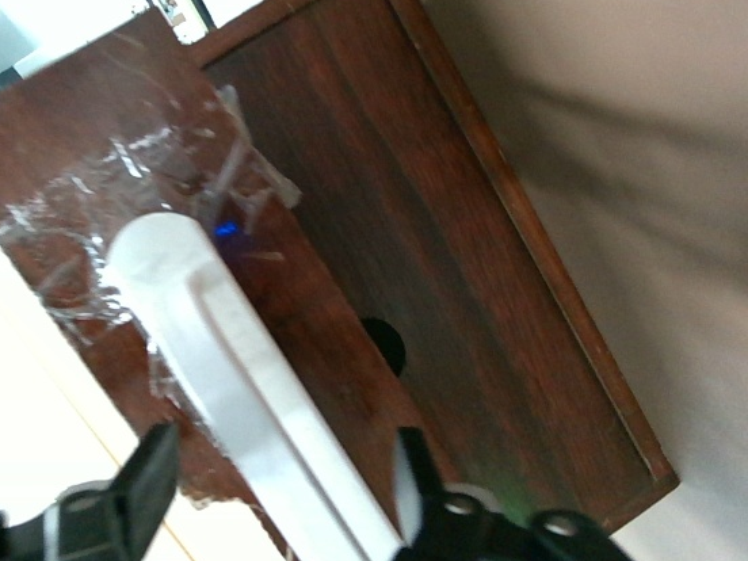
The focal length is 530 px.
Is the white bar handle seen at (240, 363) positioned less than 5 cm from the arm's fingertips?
yes
